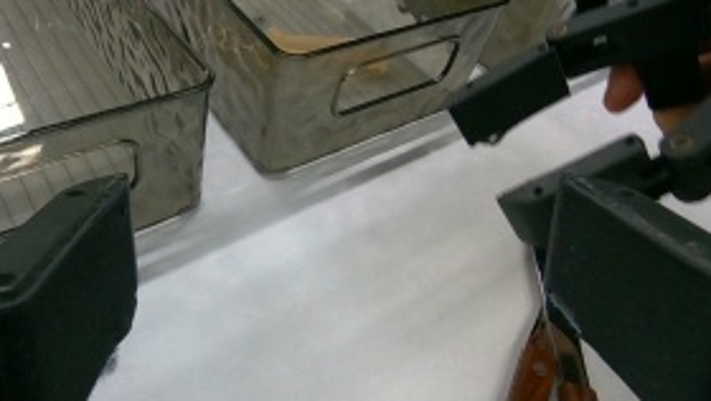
The estimated depth of the point at [664, 161] from the camera is 151 millimetres.
From where the picture was taken, the point at [590, 97] is about 401 millimetres away.
The depth gap between the point at [618, 338] and the farther point at [336, 318] is 152 millimetres.
Between the point at [336, 318] and the point at [664, 161], the distance is 138 millimetres.
The point at [272, 97] is at a depth of 242 millimetres.
Measured point to point, the point at [590, 97] and the point at [618, 338] are 352 millimetres apart.
In camera coordinates, the point at [516, 376] has a depth of 235 millimetres.
